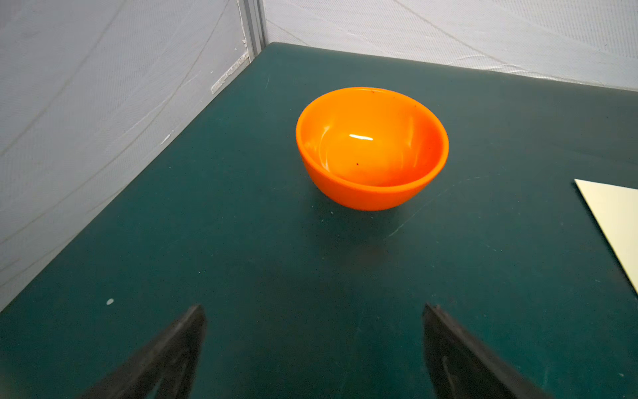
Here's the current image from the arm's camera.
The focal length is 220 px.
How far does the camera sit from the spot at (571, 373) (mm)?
128 millimetres

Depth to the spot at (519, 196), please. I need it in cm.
20.1 centimetres

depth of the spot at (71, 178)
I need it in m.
0.205 metres

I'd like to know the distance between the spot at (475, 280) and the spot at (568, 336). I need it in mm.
54 millimetres

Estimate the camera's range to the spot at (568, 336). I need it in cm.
13.9 centimetres

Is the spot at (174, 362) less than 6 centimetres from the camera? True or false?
False

